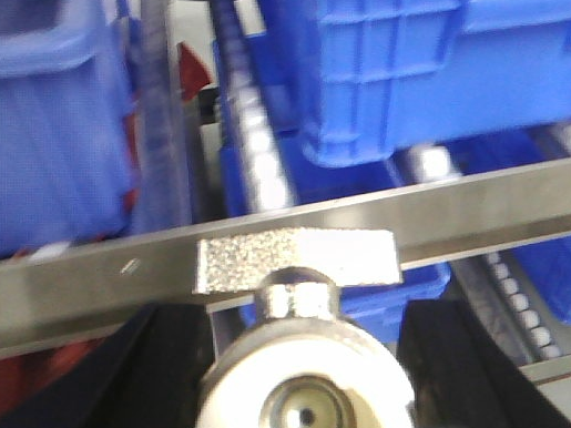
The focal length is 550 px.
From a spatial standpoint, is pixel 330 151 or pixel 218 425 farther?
pixel 330 151

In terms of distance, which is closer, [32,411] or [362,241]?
[32,411]

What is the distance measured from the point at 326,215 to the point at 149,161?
0.153m

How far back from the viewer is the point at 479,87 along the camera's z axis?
0.458m

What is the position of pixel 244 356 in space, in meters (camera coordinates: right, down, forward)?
(-0.007, 0.026, 0.102)

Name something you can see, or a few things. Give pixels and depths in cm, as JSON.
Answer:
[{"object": "nickel-silver valve", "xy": [304, 415], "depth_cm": 10.8}]

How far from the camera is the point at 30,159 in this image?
1.210ft

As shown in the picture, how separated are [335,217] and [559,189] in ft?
0.673

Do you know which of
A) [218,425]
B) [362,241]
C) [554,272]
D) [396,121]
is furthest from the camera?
[554,272]

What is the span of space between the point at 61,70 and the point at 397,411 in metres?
0.295

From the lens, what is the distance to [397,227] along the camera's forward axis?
1.468ft

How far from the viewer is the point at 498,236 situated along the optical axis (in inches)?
18.95

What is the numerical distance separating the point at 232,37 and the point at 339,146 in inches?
11.03

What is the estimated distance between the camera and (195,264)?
0.400 m

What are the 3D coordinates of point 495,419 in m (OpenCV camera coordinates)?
(0.029, 0.028, 0.078)

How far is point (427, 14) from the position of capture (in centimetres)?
39.8

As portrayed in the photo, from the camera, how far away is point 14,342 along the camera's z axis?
0.417m

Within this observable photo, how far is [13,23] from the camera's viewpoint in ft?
2.160
